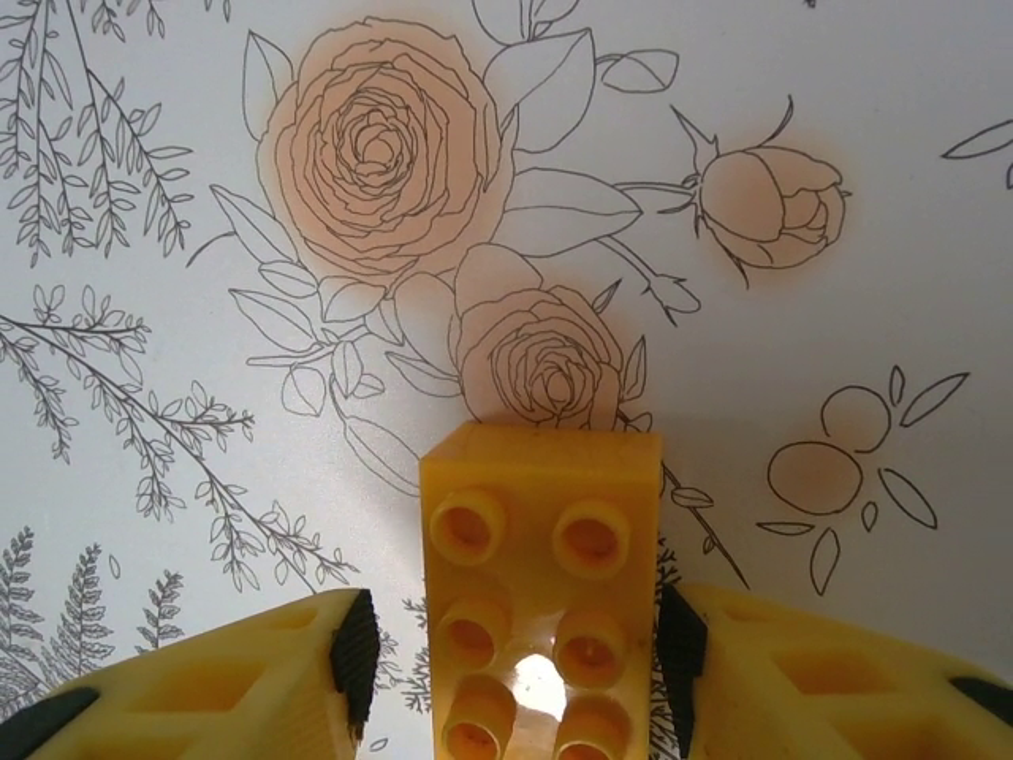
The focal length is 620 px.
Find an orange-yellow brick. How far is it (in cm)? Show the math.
Position in the image: (540, 518)
Endpoints: (428, 592), (652, 592)
Apparent size = 652 - 428 = 224 px
Real size ≈ 3.0 cm
Distance from the camera = focal length · real size / apparent size = 620 · 3.0 / 224 = 8.3 cm
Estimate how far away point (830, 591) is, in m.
0.09
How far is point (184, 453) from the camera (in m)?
0.12
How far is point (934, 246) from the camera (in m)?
0.08
